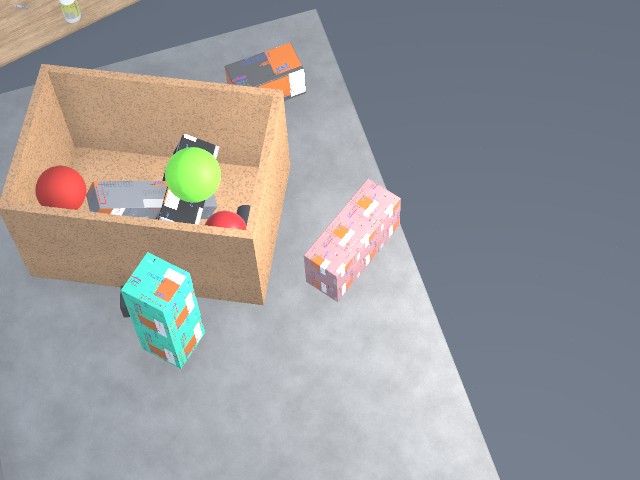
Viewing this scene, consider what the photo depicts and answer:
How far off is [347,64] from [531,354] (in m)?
0.894

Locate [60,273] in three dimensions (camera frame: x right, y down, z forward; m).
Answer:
(-0.411, 0.053, 2.151)

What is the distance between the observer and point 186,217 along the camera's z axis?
2059 millimetres

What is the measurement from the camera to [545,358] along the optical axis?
301.7 centimetres

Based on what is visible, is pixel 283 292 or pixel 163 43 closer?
pixel 283 292

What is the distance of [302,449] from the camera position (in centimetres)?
202.4

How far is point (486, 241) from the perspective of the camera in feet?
10.373

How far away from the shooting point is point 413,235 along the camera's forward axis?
10.419 feet

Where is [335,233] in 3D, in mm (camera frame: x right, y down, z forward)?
(24, -10, 2092)

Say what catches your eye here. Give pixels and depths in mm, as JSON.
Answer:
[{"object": "box", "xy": [352, 240], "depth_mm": 2085}]

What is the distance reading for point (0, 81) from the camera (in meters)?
3.425

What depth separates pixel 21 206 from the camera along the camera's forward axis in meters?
1.984

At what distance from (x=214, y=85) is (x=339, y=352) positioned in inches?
17.83

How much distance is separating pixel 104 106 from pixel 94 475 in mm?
581

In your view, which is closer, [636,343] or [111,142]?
[111,142]

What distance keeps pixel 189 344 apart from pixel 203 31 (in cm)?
156.8

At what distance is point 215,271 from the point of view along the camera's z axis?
6.752ft

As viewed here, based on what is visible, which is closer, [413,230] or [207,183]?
[207,183]
